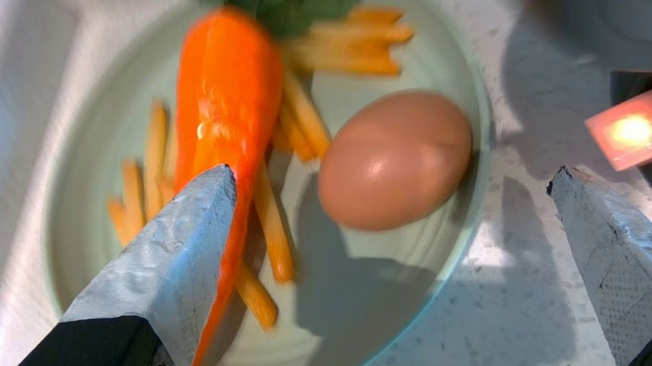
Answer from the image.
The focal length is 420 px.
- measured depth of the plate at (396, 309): 0.147 m
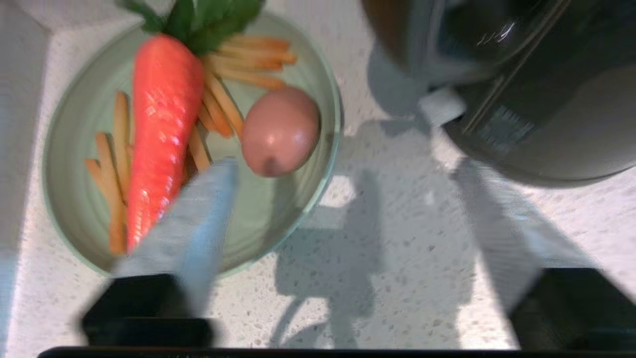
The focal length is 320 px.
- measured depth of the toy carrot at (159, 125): 0.194 m
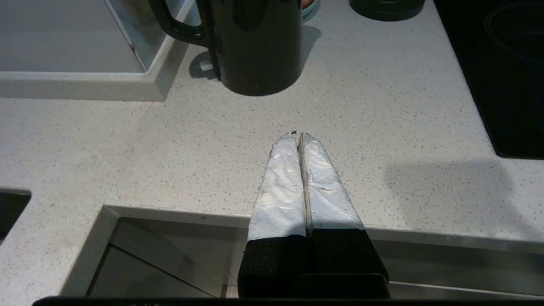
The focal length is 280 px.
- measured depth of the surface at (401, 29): 0.472 m
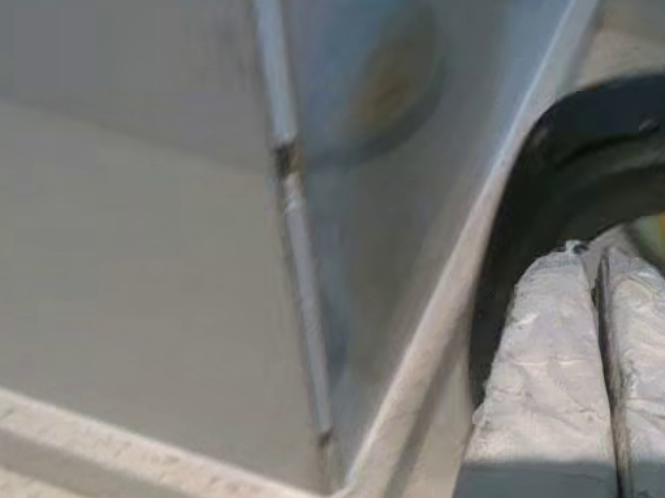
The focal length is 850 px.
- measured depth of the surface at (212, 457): 0.325 m
